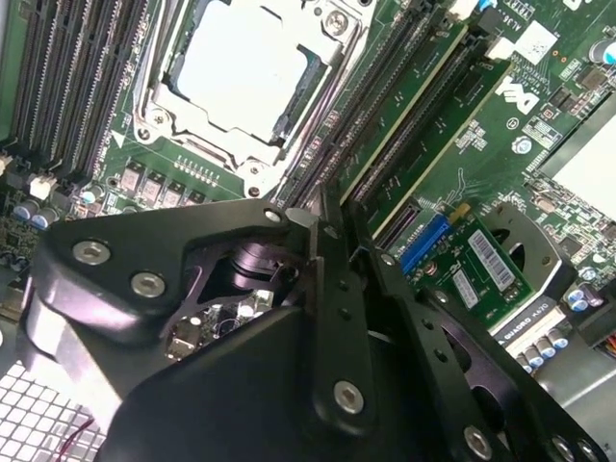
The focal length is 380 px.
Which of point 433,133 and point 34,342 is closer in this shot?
point 34,342

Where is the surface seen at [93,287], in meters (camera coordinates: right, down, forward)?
(-0.037, 0.010, 0.066)

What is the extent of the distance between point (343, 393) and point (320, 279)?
3.5cm

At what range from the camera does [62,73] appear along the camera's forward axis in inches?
6.22

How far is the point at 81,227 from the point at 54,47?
121mm

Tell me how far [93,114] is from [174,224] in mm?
110

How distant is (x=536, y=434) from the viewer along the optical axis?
0.081 meters

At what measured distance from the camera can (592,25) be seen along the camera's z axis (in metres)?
0.145

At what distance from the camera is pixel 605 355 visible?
0.678 ft

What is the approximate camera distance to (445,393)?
75 millimetres

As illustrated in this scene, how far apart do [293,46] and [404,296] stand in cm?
10.2

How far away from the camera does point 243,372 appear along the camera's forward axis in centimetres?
6.7

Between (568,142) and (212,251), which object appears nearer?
(212,251)

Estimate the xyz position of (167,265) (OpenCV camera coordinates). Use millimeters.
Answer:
(-28, 8, 78)

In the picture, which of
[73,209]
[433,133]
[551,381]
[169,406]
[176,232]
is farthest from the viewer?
[551,381]

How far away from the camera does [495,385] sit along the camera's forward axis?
9.8 centimetres

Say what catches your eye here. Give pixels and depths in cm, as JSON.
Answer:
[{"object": "small green card", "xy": [480, 269], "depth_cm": 14.8}, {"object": "CPU socket", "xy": [245, 68], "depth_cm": 15.0}]

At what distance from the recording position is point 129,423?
2.03 inches
